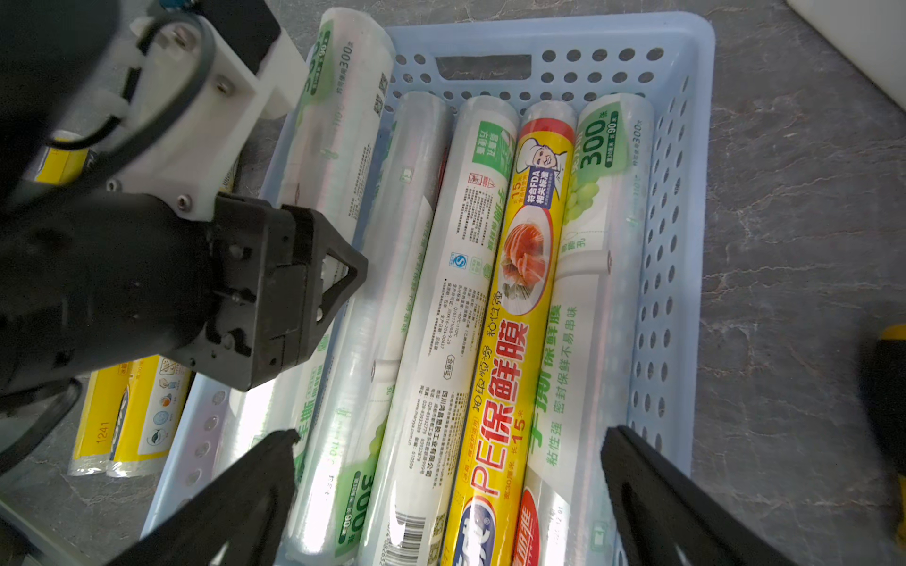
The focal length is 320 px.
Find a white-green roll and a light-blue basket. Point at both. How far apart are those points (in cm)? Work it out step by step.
White-green roll: at (325, 523), depth: about 19.1 cm
Light-blue basket: at (586, 57), depth: about 19.8 cm
Gap across the image: about 31.1 cm
Depth gap = 19.8 - 19.1 = 0.7 cm
Straight-line distance = sqrt(gap across the image^2 + depth gap^2) = sqrt(31.1^2 + 0.7^2) = 31.1 cm
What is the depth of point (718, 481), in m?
0.186
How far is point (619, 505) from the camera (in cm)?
8.8
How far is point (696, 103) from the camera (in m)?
0.157
